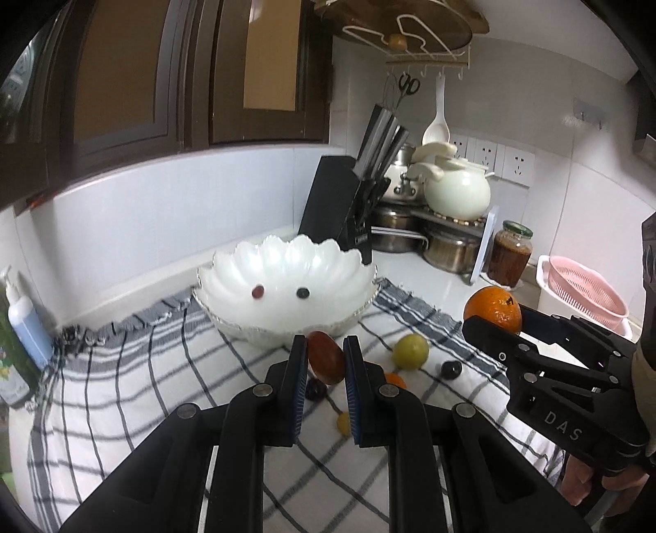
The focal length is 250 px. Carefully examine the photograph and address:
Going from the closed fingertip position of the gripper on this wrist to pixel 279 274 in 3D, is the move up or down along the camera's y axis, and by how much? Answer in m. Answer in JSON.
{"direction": "up", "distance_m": 0.042}

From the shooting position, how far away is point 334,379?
0.114 m

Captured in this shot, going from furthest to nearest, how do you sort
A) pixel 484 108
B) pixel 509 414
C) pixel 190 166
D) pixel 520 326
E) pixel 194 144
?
1. pixel 484 108
2. pixel 194 144
3. pixel 190 166
4. pixel 509 414
5. pixel 520 326

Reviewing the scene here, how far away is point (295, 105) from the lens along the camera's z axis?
552 mm

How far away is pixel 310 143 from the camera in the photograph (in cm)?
61.6

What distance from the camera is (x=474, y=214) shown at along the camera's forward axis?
456 mm

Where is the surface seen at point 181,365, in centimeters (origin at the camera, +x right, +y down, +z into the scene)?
(-19.4, 11.7, 28.8)

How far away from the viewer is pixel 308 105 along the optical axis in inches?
21.91

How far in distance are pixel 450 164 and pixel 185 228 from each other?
0.526 m

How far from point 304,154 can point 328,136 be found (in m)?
0.173

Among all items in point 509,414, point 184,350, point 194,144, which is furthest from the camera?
point 194,144

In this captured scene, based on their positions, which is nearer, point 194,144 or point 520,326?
point 520,326

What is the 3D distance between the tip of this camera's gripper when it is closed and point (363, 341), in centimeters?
23.2

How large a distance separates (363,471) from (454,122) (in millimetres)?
770

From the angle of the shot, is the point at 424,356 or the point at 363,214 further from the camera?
the point at 363,214

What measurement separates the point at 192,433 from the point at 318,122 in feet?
2.388

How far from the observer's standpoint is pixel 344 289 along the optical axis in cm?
43.1

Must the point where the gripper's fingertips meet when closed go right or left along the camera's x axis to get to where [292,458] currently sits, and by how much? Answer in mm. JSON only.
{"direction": "left", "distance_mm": 31}

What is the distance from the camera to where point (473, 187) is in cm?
42.2

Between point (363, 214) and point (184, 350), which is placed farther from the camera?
point (363, 214)

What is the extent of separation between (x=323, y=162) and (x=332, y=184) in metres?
0.048

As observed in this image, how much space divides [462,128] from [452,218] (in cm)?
29.8

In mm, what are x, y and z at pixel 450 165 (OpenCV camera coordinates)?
(250, -225, 422)

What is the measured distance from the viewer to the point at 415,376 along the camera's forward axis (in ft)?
0.963

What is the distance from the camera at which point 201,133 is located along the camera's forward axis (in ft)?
1.334

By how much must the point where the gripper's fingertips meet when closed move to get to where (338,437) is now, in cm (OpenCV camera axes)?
(1.4, 13.0, 9.3)

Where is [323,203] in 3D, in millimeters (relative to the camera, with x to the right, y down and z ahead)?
(-3, -148, 486)
